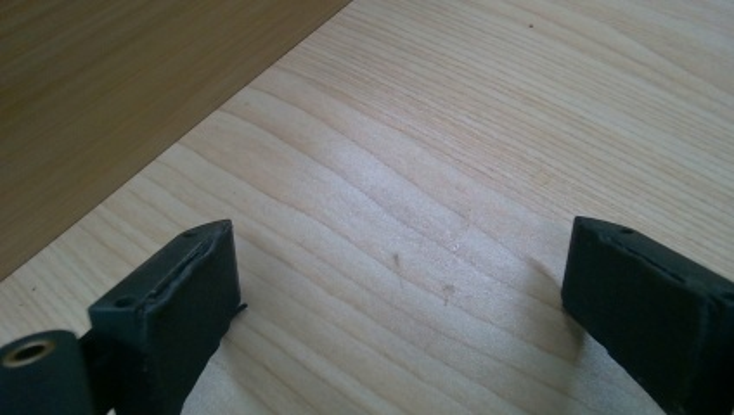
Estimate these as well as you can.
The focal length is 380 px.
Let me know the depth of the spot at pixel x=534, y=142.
Around 0.123 m.

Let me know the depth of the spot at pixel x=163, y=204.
Around 0.112 m.

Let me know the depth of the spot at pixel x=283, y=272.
Around 0.102 m.

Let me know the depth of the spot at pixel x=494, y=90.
Around 0.134 m.

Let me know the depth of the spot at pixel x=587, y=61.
Around 0.141 m.

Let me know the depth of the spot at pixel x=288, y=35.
Around 0.139 m.

